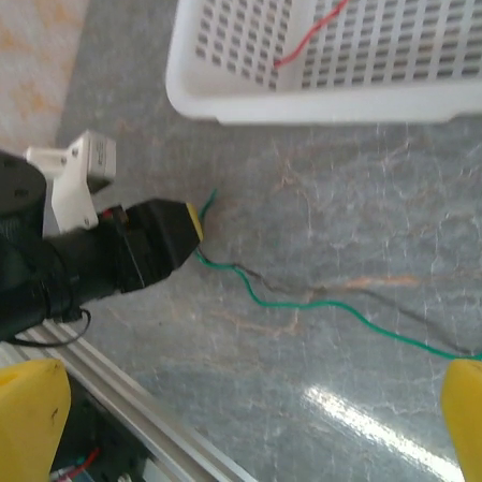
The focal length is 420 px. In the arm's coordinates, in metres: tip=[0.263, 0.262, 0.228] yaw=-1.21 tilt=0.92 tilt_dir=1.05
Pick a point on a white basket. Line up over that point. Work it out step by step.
White basket: pixel (438, 44)
Where the gripper would land: (478, 333)
Error right in the picture ≈ -0.002 m
Error up in the picture ≈ 0.191 m
Picture right, in the arm's axes = (cos(yaw), sin(yaw)) = (cos(-1.21), sin(-1.21)) = (0.353, -0.936)
Picture up, in the arm's axes = (-sin(yaw), cos(yaw)) = (0.936, 0.353)
Move = error right * picture right + error up * picture up = -0.002 * (0.353, -0.936) + 0.191 * (0.936, 0.353) = (0.178, 0.069) m
Goal = tip + move = (0.263, 0.262) + (0.178, 0.069) = (0.441, 0.331) m
Distance to move = sqrt(0.178^2 + 0.069^2) = 0.191 m
Lined up to begin with (within 0.02 m)? 0.191 >= 0.02, so no
